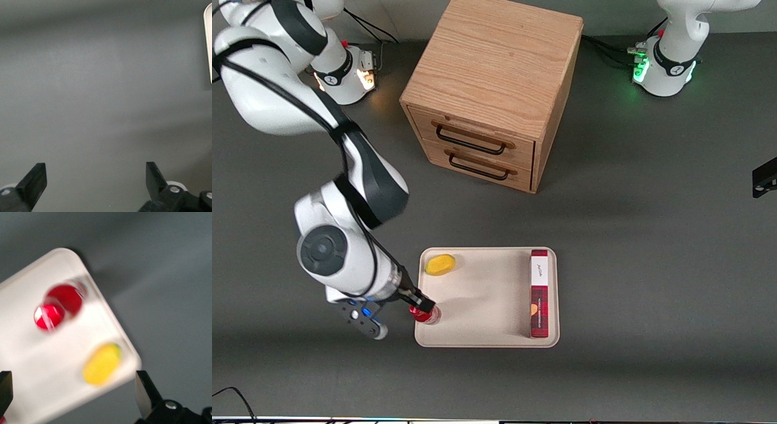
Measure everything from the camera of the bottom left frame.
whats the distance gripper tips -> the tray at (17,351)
The fingertips are 10.8 inches from the tray at (17,351).
